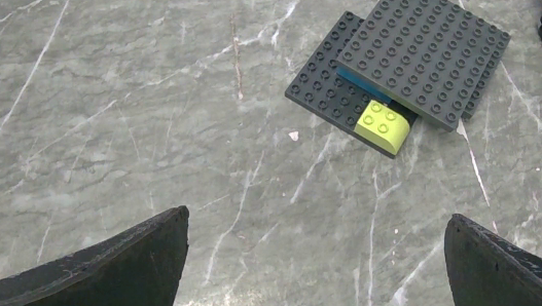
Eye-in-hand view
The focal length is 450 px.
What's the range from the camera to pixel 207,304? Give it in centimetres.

About 38.2 cm

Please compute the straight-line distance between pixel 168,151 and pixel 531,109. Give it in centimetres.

About 38.7 cm

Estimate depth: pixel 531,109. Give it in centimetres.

About 46.0 cm

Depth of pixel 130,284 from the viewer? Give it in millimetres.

About 112 mm

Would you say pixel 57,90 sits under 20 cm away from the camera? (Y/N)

N

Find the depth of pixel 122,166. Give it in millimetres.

About 429 mm

